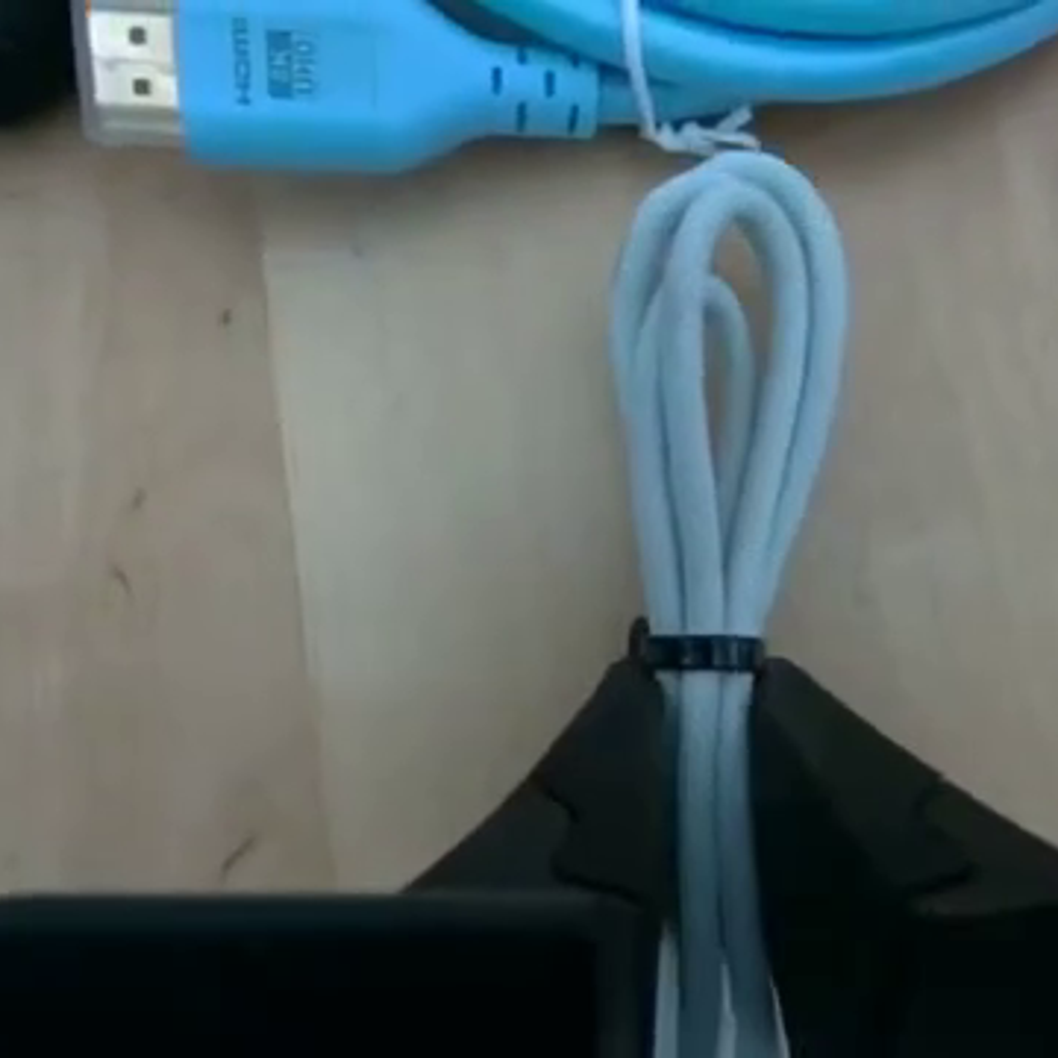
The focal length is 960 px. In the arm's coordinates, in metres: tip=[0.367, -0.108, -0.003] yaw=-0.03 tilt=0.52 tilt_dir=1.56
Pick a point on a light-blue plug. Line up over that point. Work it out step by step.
Light-blue plug: at (289, 74)
Going straight down, the gripper lands at: (691, 694)
Gap right in the image ≈ -0.044 m
Gap up in the image ≈ 0.066 m
Image right, in the arm's axes = (cos(yaw), sin(yaw)) = (cos(-0.03), sin(-0.03)) = (1.000, -0.030)
Image up, in the arm's axes = (-sin(yaw), cos(yaw)) = (0.030, 1.000)
Move = gap right * image right + gap up * image up = -0.044 * (1.000, -0.030) + 0.066 * (0.030, 1.000) = (-0.042, 0.067) m
New position = tip + move = (0.367, -0.108) + (-0.042, 0.067) = (0.325, -0.041) m
Distance to move = sqrt((-0.042)^2 + 0.067^2) = 0.079 m
Already lined up (within 0.02 m)? 0.079 >= 0.02, so no
